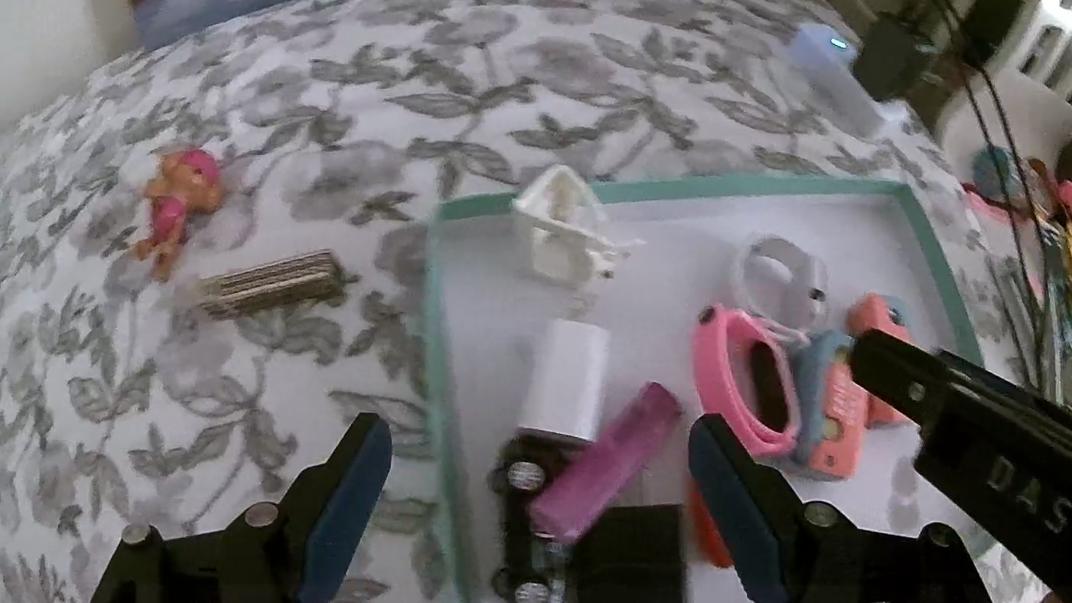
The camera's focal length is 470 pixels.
What's the biggest dimension of the white charger? Answer in a sentence. -> The longest side of the white charger is approximately 0.04 m.
How much distance lies between the black block at pixel [635, 571] and the ribbed metal bar at pixel [272, 280], point to point? Answer in a sentence. -> Measured in 3D, the distance from the black block to the ribbed metal bar is 0.21 m.
Between the purple lighter at pixel [604, 471] and the little doll at pixel [180, 207], how far is it? Answer in a sentence. -> The straight-line distance between the little doll and the purple lighter is 0.27 m.
Which is further into the scene, the toy car or the little doll? Answer in a sentence. -> Of the pair the toy car and the little doll, the one farther out is the little doll.
What width must the gripper clear to close on the white charger? Answer in a sentence. -> Edge to edge, the white charger spans 0.03 m.
How far is the toy car at pixel [528, 536] located from the white charger at pixel [566, 383]? Answer in a sentence. -> The white charger lies at a distance from the toy car of about 0.06 m.
